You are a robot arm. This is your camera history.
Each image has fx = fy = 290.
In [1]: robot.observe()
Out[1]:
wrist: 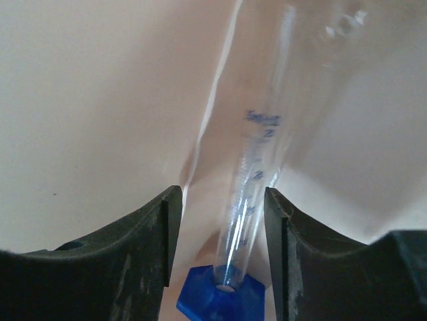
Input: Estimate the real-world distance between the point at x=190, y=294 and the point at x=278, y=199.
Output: about 8.3 cm
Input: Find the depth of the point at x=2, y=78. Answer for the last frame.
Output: about 21.8 cm
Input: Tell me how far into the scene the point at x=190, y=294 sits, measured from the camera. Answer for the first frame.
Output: about 16.3 cm
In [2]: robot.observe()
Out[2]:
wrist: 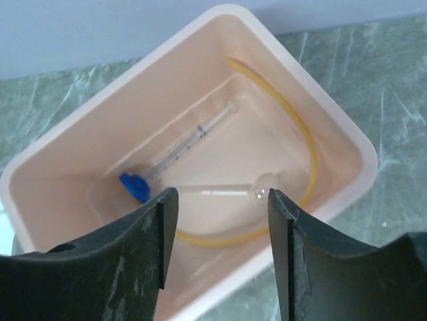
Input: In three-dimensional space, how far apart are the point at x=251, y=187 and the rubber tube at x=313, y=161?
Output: about 9.6 cm
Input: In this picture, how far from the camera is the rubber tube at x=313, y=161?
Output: about 30.0 cm
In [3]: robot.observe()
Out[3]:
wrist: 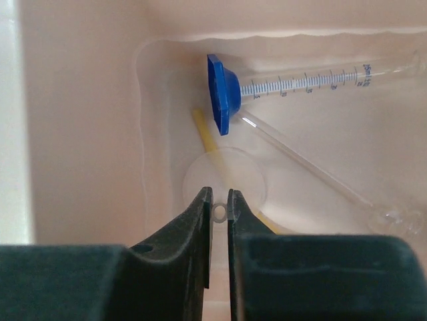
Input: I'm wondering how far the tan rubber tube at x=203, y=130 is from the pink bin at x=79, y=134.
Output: about 12.2 cm
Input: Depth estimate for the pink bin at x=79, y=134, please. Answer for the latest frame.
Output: about 11.9 cm
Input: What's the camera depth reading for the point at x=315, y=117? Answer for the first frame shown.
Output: about 14.8 cm
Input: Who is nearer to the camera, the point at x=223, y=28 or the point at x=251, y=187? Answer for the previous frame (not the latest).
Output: the point at x=223, y=28
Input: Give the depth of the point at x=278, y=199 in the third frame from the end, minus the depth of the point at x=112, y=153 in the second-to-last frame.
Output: -23.5 cm
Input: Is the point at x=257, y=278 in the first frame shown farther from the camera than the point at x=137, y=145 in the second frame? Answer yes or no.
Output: no
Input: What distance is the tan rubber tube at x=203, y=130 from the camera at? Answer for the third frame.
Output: about 23.1 cm
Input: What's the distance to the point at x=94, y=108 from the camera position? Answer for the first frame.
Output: about 19.9 cm
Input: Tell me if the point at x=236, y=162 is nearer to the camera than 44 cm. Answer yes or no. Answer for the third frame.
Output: yes
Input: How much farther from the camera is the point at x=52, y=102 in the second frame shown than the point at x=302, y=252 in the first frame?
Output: 40.7 cm
